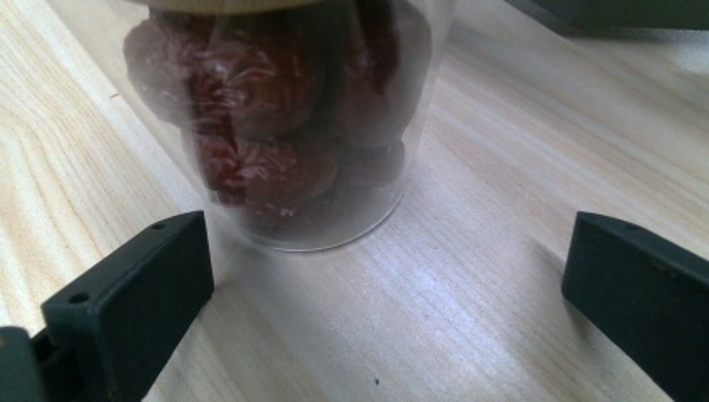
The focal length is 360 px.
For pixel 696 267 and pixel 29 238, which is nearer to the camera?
pixel 696 267

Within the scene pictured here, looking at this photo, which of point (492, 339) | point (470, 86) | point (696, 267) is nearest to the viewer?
point (696, 267)

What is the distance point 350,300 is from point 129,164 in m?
0.094

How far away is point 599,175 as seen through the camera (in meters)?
0.132

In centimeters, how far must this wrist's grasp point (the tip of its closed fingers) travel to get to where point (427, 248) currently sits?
1.8

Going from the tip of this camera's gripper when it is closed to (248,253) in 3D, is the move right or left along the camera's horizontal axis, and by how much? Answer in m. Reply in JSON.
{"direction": "left", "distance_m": 0.042}

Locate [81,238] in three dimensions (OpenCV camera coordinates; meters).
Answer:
(-0.089, 0.012, 0.118)

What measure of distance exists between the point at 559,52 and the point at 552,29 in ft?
0.052

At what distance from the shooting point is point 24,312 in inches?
4.20

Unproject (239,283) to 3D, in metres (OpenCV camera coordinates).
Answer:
(-0.035, 0.025, 0.111)

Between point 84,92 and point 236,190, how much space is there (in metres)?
0.116

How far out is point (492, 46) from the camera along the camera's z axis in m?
0.163

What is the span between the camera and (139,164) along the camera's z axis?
5.17 inches

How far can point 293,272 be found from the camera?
0.113m

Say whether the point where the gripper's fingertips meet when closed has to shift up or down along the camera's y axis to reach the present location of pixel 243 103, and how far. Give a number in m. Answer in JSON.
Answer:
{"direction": "up", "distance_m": 0.024}

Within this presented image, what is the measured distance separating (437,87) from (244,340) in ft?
0.388

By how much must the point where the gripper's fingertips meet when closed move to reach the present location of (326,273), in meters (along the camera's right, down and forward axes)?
(-0.017, 0.016, 0.001)

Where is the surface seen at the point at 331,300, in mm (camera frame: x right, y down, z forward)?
(-7, 30, 109)

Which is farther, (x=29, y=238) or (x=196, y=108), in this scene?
(x=29, y=238)

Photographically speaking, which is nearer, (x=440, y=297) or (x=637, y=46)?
(x=440, y=297)

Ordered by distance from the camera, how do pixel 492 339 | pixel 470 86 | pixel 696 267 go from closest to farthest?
pixel 696 267 → pixel 492 339 → pixel 470 86

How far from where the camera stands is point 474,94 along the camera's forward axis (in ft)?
0.488

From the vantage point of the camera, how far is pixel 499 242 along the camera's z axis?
0.119 m

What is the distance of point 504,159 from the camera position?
0.440ft

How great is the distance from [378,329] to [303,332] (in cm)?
2.2

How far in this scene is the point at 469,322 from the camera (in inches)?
4.21

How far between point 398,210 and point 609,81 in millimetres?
113
